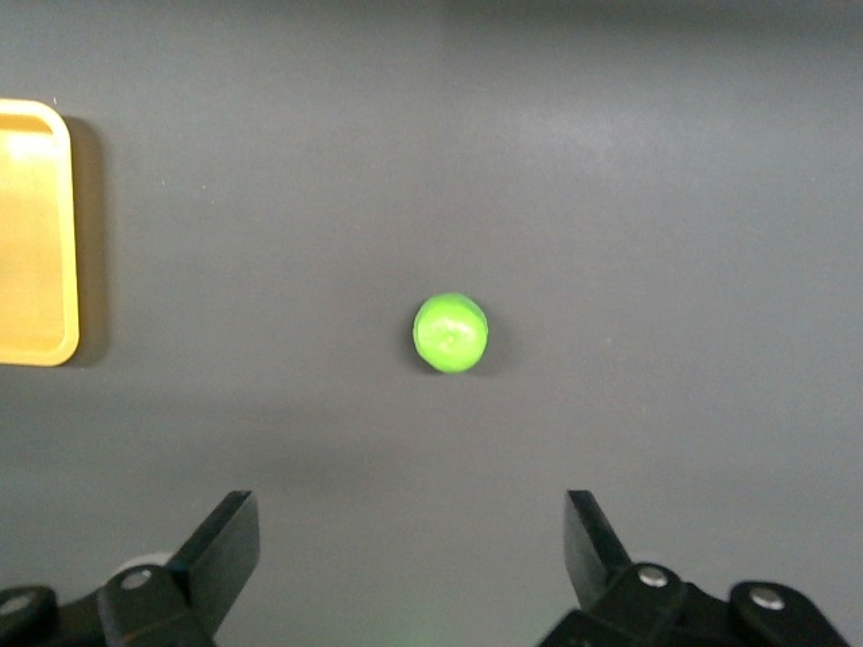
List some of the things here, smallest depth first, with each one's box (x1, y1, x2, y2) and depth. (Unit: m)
- green ball: [413, 292, 488, 373], 0.495 m
- yellow plastic tray: [0, 100, 80, 365], 0.559 m

